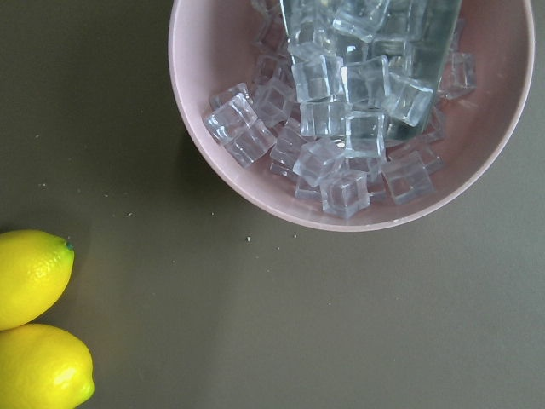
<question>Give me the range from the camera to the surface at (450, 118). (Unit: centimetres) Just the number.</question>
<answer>27.1</answer>
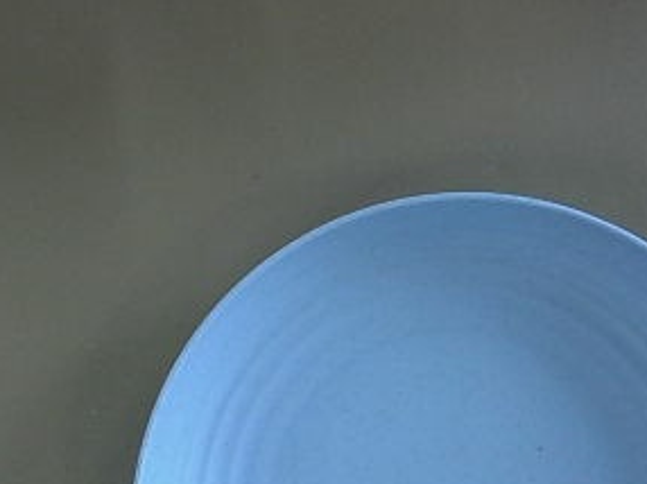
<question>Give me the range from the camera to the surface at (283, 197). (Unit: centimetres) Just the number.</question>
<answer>38.7</answer>
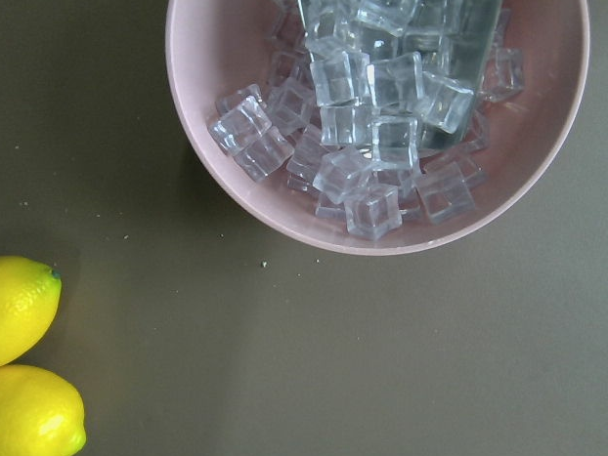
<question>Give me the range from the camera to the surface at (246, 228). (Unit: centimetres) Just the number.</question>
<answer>31.9</answer>
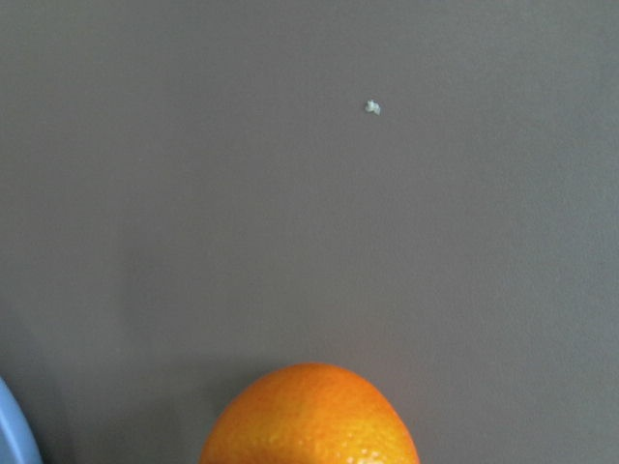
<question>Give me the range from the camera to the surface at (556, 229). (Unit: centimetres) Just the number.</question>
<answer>17.5</answer>
